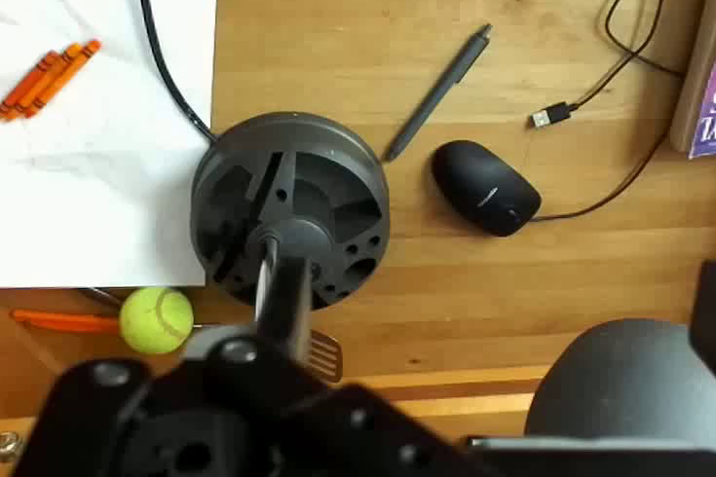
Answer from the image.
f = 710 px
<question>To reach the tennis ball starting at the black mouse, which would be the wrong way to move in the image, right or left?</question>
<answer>Right.</answer>
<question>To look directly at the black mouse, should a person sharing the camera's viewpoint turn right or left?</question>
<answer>Right.</answer>
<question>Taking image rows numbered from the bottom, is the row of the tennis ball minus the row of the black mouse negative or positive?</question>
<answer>Negative.</answer>
